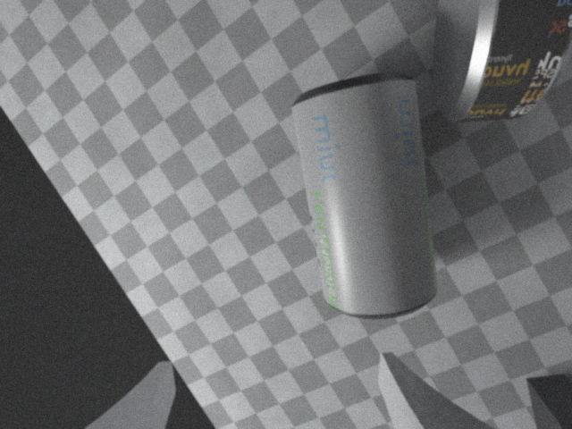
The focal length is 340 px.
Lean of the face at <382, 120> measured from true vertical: 69°
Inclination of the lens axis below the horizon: 74°
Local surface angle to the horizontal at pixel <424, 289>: 45°
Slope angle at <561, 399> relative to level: 90°
